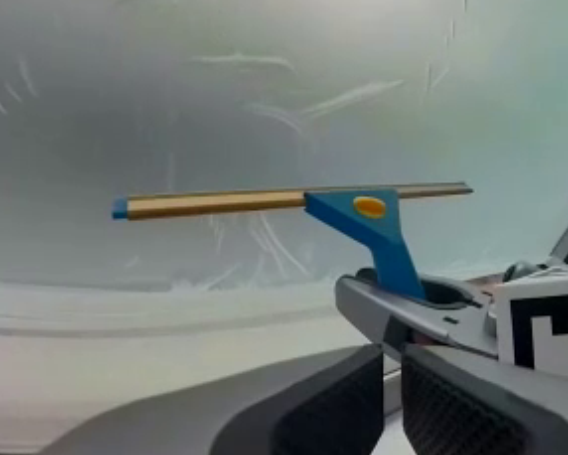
Between pixel (211, 28) and pixel (557, 249), the more distant from the lens is pixel (557, 249).
The distance from the camera to pixel (487, 22) comes out to 0.19 m.
From the viewpoint of this photo, pixel (551, 114) is 0.31 m away.
